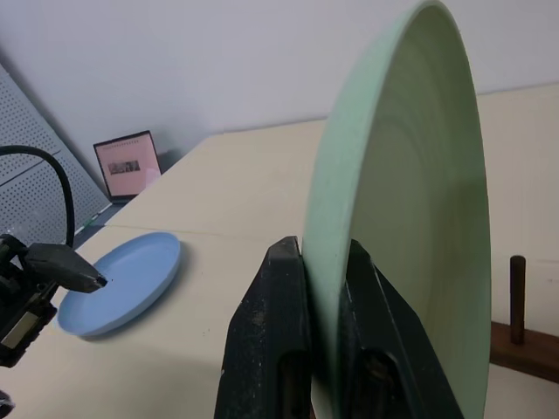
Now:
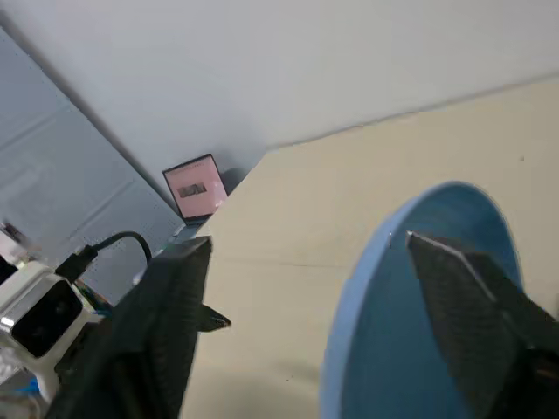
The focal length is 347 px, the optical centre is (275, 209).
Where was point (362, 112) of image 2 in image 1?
[302, 107]
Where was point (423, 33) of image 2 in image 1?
[362, 41]
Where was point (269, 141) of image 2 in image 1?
[210, 126]
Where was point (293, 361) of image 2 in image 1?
[209, 320]
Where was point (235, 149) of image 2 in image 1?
[174, 130]
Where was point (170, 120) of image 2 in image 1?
[109, 90]
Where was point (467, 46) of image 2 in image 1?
hidden
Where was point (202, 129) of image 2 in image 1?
[142, 105]
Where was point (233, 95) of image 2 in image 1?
[179, 74]
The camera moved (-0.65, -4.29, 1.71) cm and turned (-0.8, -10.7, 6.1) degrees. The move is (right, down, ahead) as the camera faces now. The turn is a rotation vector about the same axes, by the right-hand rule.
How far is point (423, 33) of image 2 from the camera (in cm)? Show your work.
Same point in image 1: (362, 41)
Lens distortion: small
Without the rotation = (362, 41) rotated by (0.8, 10.7, -6.1) degrees = (415, 12)
Shift in y = 12 - 33 = -21 px
Pixels from centre = 12 - 209 = -197 px
Depth = (focal length · move down - pixels from centre · move ahead) / shift = (347 · (-4.29) - (-197) · 1.71) / (-21) = (-1488.63 - (-336.87)) / (-21) = -1151.76 / (-21) = 54.8 cm
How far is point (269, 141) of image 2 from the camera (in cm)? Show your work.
Same point in image 1: (210, 126)
Lens distortion: small
Without the rotation = (210, 126) rotated by (0.8, 10.7, -6.1) degrees = (267, 126)
Shift in y = 126 - 141 = -15 px
Pixels from centre = 126 - 209 = -83 px
Depth = (focal length · move down - pixels from centre · move ahead) / shift = (347 · (-4.29) - (-83) · 1.71) / (-15) = (-1488.63 - (-141.93)) / (-15) = -1346.7 / (-15) = 89.8 cm
